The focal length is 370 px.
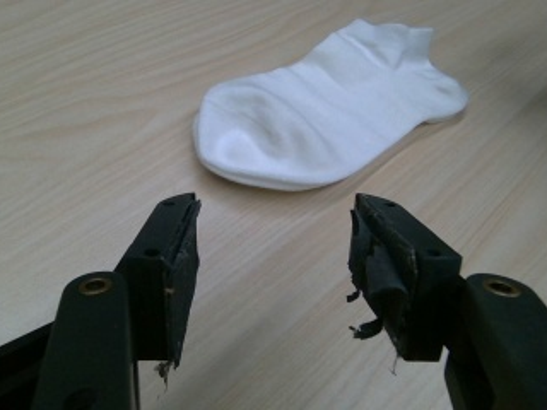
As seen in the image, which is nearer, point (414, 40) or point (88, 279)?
point (88, 279)

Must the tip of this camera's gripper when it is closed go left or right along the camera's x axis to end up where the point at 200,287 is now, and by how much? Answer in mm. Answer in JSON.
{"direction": "left", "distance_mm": 31}

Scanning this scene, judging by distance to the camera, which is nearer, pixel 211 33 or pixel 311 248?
pixel 311 248

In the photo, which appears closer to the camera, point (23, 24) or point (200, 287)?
point (200, 287)

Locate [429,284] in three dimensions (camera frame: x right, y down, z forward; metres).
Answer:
(0.030, 0.016, 0.075)

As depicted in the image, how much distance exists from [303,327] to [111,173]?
112 millimetres

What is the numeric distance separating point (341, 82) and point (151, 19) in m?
0.136

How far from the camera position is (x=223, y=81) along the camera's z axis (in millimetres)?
224

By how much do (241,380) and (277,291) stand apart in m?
0.038

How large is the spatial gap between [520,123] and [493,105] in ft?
0.068

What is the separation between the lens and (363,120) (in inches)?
8.80

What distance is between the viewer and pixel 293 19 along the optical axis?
0.280 m

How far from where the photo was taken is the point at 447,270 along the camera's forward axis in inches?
2.92

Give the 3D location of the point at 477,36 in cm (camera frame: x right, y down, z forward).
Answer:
(16.6, -13.8, 31.5)

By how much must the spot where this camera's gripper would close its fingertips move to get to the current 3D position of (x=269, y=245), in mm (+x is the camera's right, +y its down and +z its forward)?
(-3, 11, 54)

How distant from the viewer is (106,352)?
5.2cm

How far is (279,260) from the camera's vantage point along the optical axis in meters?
0.165

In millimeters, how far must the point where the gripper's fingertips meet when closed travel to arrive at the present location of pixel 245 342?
55

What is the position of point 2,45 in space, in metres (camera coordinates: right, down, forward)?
(-0.160, -0.095, 0.206)

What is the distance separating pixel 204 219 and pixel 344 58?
0.140 metres

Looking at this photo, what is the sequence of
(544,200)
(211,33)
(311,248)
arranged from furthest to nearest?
(211,33)
(544,200)
(311,248)

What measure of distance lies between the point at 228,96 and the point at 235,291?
10.7cm

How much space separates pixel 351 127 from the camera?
218 millimetres

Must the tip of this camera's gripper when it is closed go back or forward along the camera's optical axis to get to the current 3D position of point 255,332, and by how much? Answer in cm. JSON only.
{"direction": "forward", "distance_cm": 3.1}

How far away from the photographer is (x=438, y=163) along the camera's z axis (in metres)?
0.220

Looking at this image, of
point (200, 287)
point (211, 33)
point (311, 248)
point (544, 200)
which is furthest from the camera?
point (211, 33)

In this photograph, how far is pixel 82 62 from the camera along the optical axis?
8.29 inches
